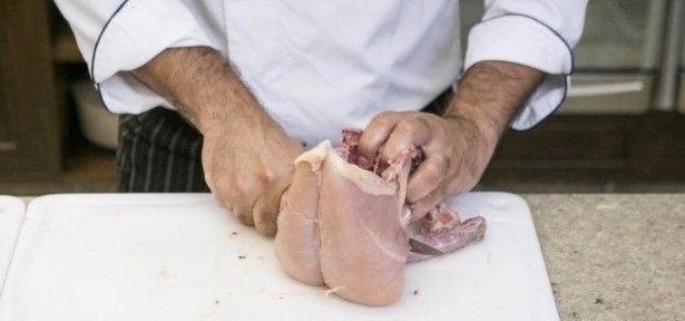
How far from the camera would you say the white bowl @ column 95, row 116 is, in m?
The white bowl @ column 95, row 116 has a depth from the camera of 2.28 m.

